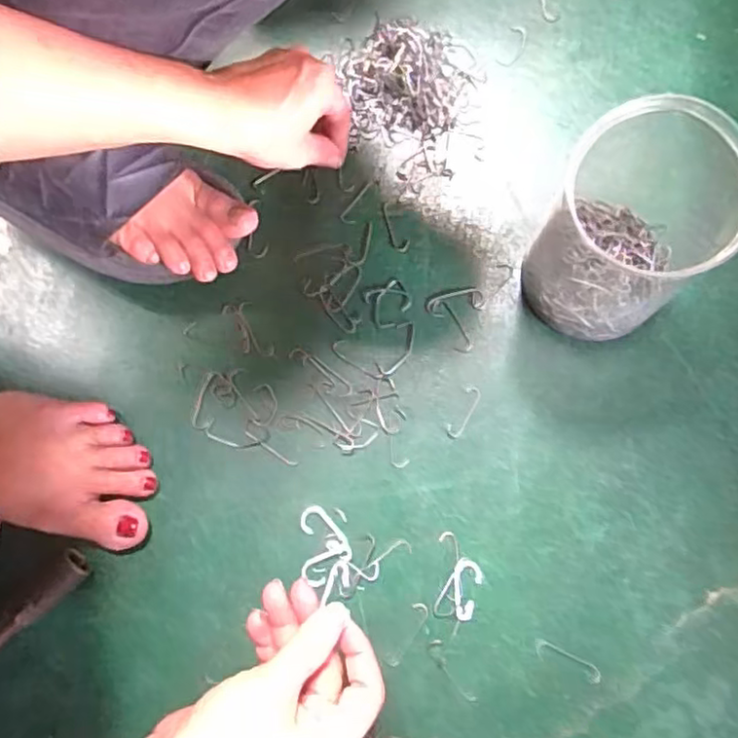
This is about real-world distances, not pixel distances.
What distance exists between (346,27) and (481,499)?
388mm

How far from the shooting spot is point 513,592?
1.373 feet

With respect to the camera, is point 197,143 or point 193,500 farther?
point 193,500

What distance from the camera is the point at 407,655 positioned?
1.348 ft

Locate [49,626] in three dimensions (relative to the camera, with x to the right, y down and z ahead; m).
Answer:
(-0.210, 0.169, 0.425)

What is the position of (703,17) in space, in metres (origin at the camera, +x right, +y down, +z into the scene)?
(0.271, -0.285, 0.524)

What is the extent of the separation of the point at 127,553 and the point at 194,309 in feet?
0.573

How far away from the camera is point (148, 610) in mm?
422

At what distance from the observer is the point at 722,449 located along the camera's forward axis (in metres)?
0.434

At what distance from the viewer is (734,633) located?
0.410m

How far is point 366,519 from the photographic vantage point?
1.414 ft

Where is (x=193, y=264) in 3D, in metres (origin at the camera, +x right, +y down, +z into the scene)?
(-0.120, -0.072, 0.442)

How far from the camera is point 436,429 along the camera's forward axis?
0.447 m

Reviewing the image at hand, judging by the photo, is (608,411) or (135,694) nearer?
(135,694)

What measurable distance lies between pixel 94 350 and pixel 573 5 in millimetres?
468

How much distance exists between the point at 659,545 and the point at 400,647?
182mm

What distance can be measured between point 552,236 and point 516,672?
0.285 m

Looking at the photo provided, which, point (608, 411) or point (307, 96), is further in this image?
point (608, 411)

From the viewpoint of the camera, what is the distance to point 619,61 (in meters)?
0.516

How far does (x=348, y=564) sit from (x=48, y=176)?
0.312 meters

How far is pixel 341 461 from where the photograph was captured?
1.449ft
